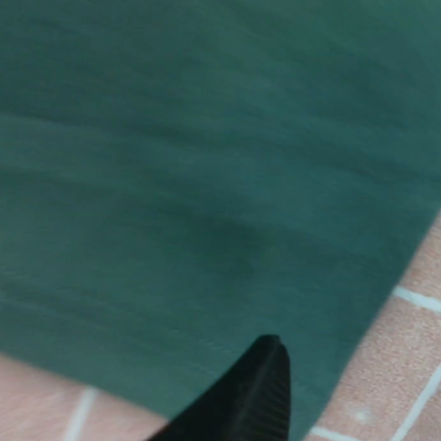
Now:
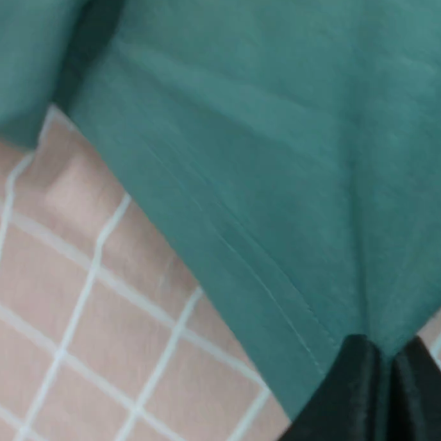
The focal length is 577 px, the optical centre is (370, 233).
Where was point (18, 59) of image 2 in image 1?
out of view
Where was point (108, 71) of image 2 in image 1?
out of view
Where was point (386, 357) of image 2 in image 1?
on the gripper
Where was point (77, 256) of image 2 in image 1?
out of view
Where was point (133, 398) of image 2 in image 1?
out of view
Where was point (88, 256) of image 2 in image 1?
out of view
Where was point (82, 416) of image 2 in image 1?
out of view
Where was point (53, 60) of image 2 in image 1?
out of view
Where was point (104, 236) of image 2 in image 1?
out of view
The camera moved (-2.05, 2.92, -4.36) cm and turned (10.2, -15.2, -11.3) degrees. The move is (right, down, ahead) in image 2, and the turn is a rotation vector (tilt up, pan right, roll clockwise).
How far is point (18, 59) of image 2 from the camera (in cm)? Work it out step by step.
Same point in image 1: out of view, so can't triangulate
Depth by eye ≈ 17.4 cm
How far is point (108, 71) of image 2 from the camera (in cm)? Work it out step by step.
Same point in image 1: out of view, so can't triangulate
Depth by eye ≈ 18.8 cm
